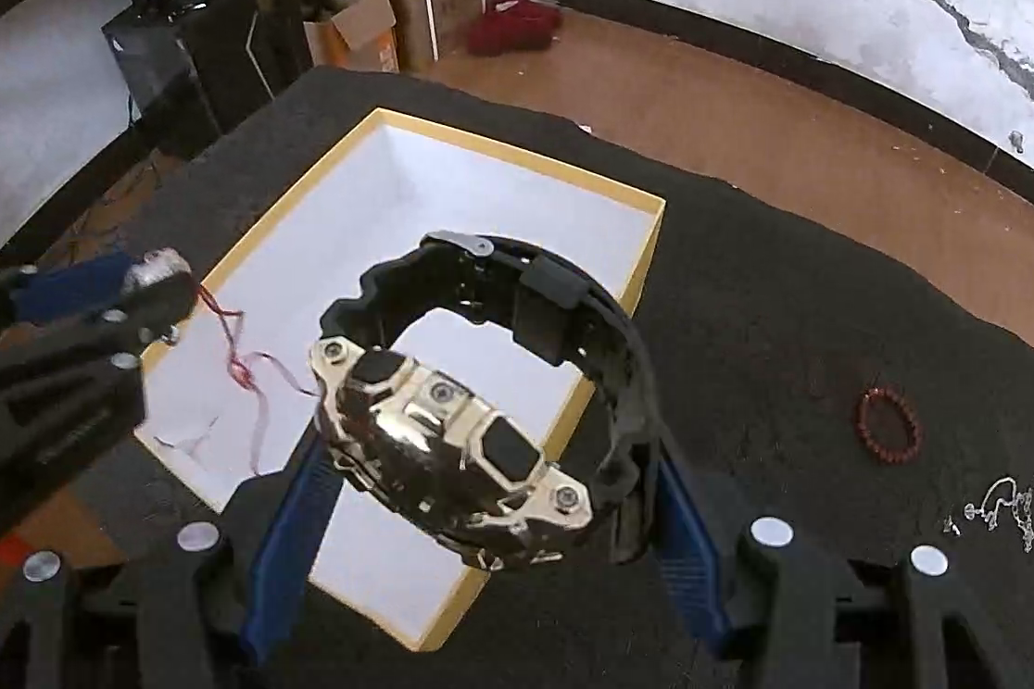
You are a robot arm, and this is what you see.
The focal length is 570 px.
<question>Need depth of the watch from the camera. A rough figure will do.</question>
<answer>about 8cm</answer>
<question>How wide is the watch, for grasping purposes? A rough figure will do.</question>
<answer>about 6cm</answer>
